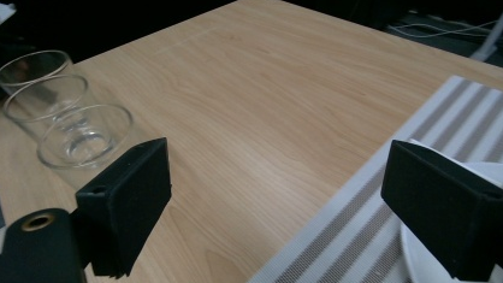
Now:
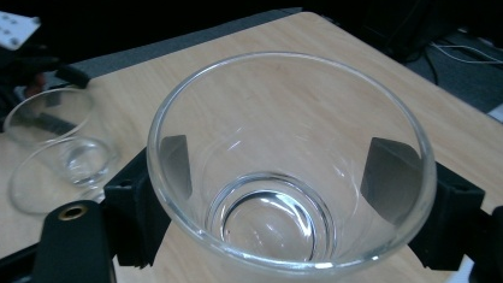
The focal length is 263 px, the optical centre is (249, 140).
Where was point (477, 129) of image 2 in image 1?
[403, 50]
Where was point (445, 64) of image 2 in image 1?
hidden
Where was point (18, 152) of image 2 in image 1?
[9, 122]
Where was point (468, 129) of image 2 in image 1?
[397, 51]
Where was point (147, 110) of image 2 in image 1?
[120, 79]
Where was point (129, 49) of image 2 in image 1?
hidden
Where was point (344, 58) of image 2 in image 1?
[289, 21]
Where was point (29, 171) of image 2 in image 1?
[21, 133]
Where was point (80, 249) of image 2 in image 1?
on the gripper
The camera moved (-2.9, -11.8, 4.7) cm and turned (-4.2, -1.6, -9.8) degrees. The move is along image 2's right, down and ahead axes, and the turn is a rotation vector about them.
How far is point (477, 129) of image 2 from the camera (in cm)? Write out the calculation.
Match in image 1: (403, 50)
Lens distortion: small
Corrected for the turn = (403, 50) rotated by (4.2, 1.6, 9.8) degrees = (432, 56)
Parallax in y = 56 - 129 = -73 px
Pixels from centre = 56 - 140 = -84 px
Depth = (focal length * move down - pixels from centre * move ahead) / parallax = (263 * (-11.8) - (-84) * 4.7) / (-73) = (-3103.4 - (-394.8)) / (-73) = -2708.6 / (-73) = 37.1 cm
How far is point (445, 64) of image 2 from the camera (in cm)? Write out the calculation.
Match in image 1: hidden, so can't triangulate
Depth: about 151.7 cm
